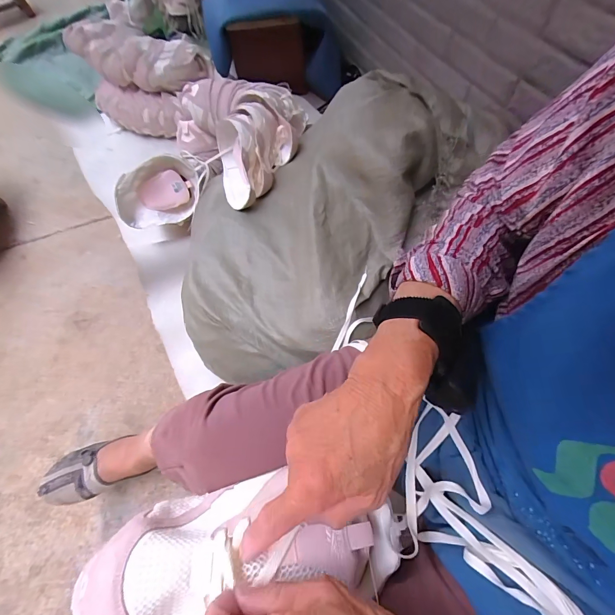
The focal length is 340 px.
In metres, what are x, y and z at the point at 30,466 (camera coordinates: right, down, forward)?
(-0.559, 0.322, 0.679)

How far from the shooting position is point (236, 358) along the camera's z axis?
0.627 meters

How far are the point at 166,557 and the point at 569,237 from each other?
341 mm

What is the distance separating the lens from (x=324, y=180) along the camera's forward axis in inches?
25.32

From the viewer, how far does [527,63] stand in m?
0.673

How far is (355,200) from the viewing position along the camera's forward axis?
648mm

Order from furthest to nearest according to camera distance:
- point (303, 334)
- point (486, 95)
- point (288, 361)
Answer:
point (486, 95) > point (288, 361) > point (303, 334)

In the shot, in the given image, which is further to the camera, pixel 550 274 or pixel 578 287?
pixel 550 274

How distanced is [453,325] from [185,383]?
2.115 ft

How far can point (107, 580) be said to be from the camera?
0.212 m

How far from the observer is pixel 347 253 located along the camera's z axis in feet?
1.996

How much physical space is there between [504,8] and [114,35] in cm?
119.7

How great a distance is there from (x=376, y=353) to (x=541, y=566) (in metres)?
0.209

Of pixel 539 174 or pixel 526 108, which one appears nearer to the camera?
pixel 539 174

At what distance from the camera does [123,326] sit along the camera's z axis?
0.851 meters

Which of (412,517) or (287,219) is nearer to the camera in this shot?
(412,517)

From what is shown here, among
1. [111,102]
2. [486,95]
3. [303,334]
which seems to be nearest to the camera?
[303,334]

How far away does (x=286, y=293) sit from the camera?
600 millimetres

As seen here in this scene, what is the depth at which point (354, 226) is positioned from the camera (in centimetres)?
64.2

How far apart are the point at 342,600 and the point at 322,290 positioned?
16.18 inches

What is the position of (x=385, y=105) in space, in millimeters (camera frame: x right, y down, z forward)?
(145, -373, 623)

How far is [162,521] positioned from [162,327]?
62.9cm

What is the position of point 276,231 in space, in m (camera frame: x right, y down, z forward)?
(-0.064, -0.156, 0.693)
